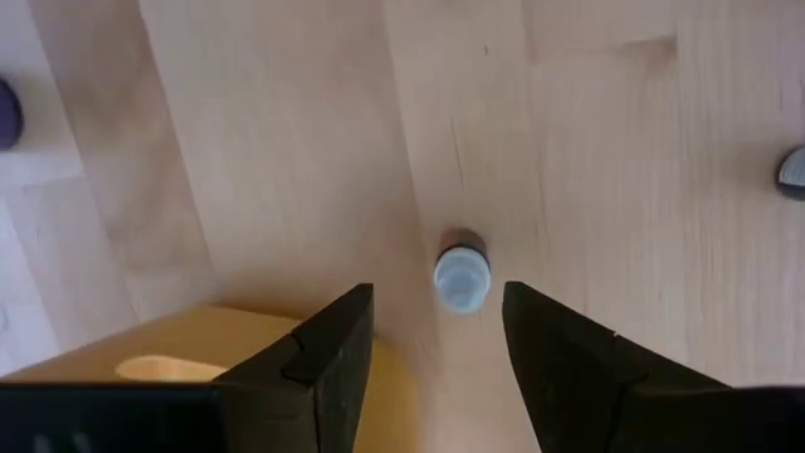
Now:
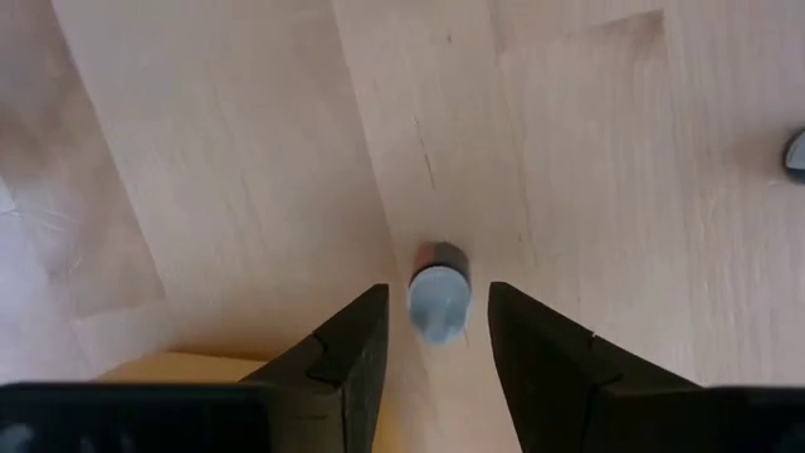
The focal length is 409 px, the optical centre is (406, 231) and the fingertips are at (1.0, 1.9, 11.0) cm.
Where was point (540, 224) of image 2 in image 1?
[554, 219]
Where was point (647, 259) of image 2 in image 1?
[648, 258]
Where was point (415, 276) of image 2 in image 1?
[442, 255]
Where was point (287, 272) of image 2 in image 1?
[321, 246]
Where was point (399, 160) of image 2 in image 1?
[433, 153]
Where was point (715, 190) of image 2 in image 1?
[713, 199]
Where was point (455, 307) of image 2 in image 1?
[476, 282]
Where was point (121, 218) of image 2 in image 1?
[178, 190]
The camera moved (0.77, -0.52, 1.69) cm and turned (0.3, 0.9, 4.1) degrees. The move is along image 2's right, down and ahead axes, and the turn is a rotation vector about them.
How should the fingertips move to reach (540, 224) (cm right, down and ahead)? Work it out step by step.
In image 1: (554, 219)
Lens distortion: small
Without the rotation = (554, 219) rotated by (-0.3, -0.9, -4.1) degrees = (546, 211)
Shift in y = 211 - 224 = -13 px
Pixels from centre = 211 - 231 = -20 px
Depth = (focal length × move down - pixels from centre × move ahead) / shift = (409 × (-0.52) - (-20) × 1.69) / (-13) = (-212.68 - (-33.8)) / (-13) = -178.88 / (-13) = 13.8 cm
Right of the camera = (x - centre x) × depth / focal length = (540 - 406) × 13.8 / 409 = 4.5 cm
Down from the camera = (y - centre y) × depth / focal length = (224 - 231) × 13.8 / 409 = -0.2 cm
Offset = (right, down, depth) - fingertips = (4.5, -0.2, 13.8) - (1.0, 1.9, 11.0) = (3.5, -2.1, 2.8) cm
Between the fingers? no
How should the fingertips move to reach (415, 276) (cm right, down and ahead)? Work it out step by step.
In image 1: (442, 255)
Lens distortion: small
Without the rotation = (442, 255) rotated by (-0.3, -0.9, -4.1) degrees = (437, 255)
Shift in x = 437 - 415 = 22 px
Pixels from centre = 437 - 406 = 31 px
Depth = (focal length × move right - pixels from centre × move ahead) / shift = (409 × 0.77 - 31 × 1.69) / 22 = (314.93 - 52.39) / 22 = 262.54 / 22 = 11.9 cm
Right of the camera = (x - centre x) × depth / focal length = (415 - 406) × 11.9 / 409 = 0.3 cm
Down from the camera = (y - centre y) × depth / focal length = (276 - 231) × 11.9 / 409 = 1.3 cm
Offset = (right, down, depth) - fingertips = (0.3, 1.3, 11.9) - (1.0, 1.9, 11.0) = (-0.7, -0.6, 0.9) cm
Between the fingers? maybe
